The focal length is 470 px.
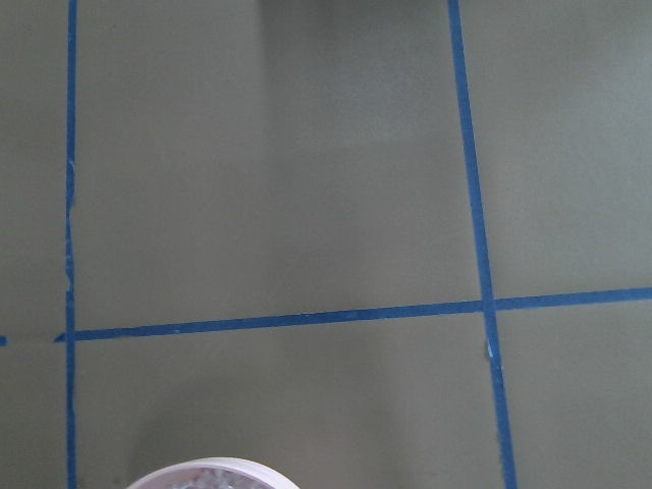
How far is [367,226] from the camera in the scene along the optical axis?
43.9cm

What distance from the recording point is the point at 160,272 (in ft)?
1.52

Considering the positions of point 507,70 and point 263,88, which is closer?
point 507,70

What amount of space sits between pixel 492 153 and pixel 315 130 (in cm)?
16.7

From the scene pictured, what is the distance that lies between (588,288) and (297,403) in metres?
0.27

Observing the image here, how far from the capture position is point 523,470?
39.4 centimetres

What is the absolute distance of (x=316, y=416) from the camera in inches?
16.72

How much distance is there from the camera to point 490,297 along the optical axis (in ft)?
1.36

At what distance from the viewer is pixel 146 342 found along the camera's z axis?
1.501 ft

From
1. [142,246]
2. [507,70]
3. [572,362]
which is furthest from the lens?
[142,246]

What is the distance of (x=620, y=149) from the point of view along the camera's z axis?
1.356 feet

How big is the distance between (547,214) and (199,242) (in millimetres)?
324

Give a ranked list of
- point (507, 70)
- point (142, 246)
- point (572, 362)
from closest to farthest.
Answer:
1. point (572, 362)
2. point (507, 70)
3. point (142, 246)

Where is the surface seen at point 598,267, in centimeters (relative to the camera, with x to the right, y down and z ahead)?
(23.3, 2.1, 40.5)

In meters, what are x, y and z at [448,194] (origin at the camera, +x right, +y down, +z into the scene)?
(0.111, -0.045, 0.431)

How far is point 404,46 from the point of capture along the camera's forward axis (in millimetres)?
454

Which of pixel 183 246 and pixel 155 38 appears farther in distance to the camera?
pixel 155 38

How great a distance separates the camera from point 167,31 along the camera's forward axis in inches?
19.49

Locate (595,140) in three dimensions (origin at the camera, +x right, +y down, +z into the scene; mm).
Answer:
(238, -91, 417)

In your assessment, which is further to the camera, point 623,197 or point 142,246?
point 142,246

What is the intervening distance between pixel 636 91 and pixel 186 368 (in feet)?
1.58

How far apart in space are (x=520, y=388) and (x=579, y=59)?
0.984ft

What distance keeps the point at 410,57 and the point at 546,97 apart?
5.14 inches
